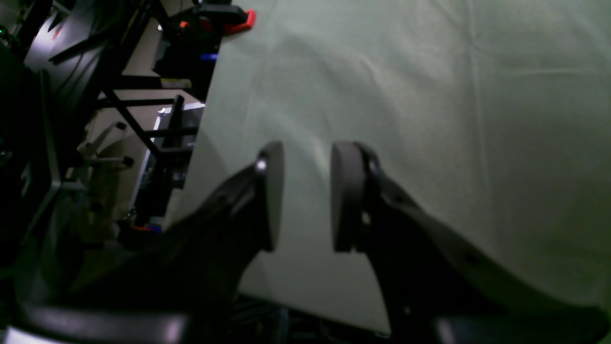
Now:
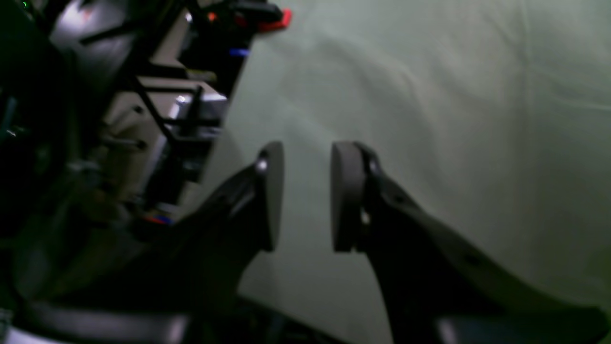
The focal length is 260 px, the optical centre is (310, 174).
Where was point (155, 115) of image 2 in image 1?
[137, 129]
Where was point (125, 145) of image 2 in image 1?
[110, 162]
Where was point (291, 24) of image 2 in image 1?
[255, 24]
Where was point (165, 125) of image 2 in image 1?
[149, 138]
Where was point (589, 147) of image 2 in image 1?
[530, 113]
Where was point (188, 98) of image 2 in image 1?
[169, 109]
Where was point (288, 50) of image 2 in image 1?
[255, 51]
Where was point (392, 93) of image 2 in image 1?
[354, 82]
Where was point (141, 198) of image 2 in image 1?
[134, 215]
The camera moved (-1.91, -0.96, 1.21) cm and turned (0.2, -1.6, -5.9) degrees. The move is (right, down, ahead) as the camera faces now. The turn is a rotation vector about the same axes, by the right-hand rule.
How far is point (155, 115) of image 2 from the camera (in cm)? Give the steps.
In image 1: (137, 129)
Lens distortion: small
With the camera's turn undone = (137, 129) rotated by (-0.2, 1.6, 5.9) degrees = (153, 114)
Shift in x = 153 − 155 = -2 px, too small to triangulate
Estimated depth ≈ 100.4 cm
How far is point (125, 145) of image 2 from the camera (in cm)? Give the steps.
In image 1: (110, 162)
Lens distortion: small
With the camera's turn undone = (110, 162) rotated by (-0.2, 1.6, 5.9) degrees = (124, 143)
Shift in y = 143 − 145 = -2 px, too small to triangulate
Estimated depth ≈ 203.8 cm
